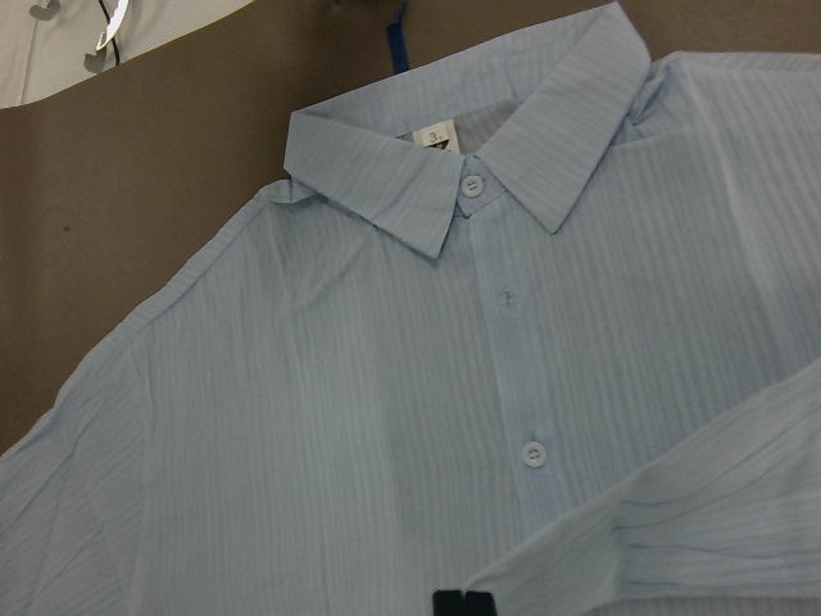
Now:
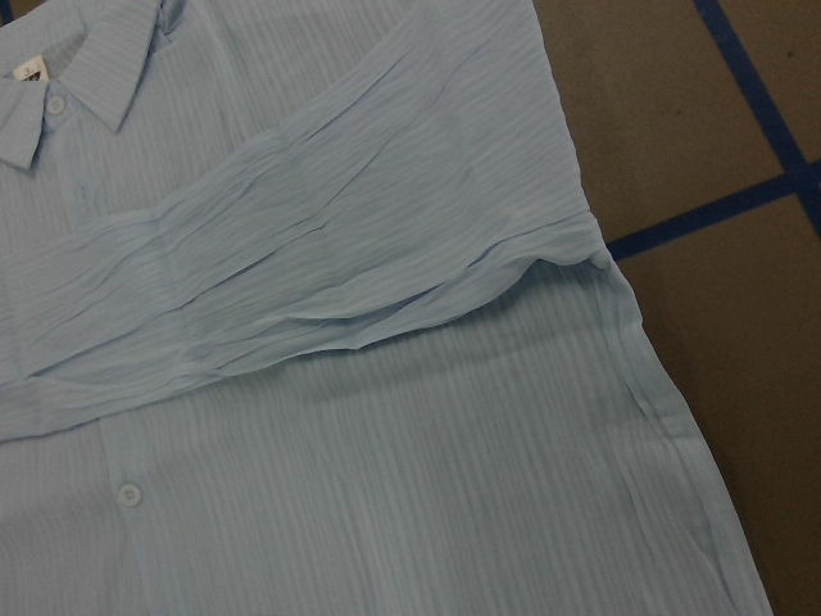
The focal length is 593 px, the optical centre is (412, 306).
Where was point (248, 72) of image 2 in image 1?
[755, 194]
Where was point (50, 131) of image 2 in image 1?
[463, 216]
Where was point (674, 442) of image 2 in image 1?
out of view
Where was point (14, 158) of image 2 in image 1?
[417, 243]
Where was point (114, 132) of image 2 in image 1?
[550, 233]
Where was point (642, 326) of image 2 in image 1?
out of view
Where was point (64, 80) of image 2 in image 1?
[484, 157]
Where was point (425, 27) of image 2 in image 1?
out of view
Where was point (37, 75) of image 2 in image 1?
[445, 143]
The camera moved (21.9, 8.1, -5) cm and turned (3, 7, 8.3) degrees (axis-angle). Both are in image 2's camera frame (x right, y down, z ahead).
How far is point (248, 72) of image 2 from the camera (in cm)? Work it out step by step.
Same point in image 1: (755, 194)
Lens distortion: small
Corrected for the turn = (755, 194) rotated by (-3, -7, -8.3) degrees = (646, 191)
Shift in x = 646 - 248 = 398 px
Pixels from centre = 646 - 412 = 234 px
Depth = (focal length * move right - pixels from centre * move ahead) / shift = (593 * 21.9 - 234 * (-5)) / 398 = (12986.7 - (-1170)) / 398 = 14156.7 / 398 = 35.6 cm
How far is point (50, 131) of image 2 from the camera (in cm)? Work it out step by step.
Same point in image 1: (463, 216)
Lens distortion: small
Corrected for the turn = (463, 216) rotated by (-3, -7, -8.3) degrees = (379, 246)
Shift in x = 379 - 50 = 329 px
Pixels from centre = 379 - 412 = -33 px
Depth = (focal length * move right - pixels from centre * move ahead) / shift = (593 * 21.9 - (-33) * (-5)) / 329 = (12986.7 - 165) / 329 = 12821.7 / 329 = 39.0 cm
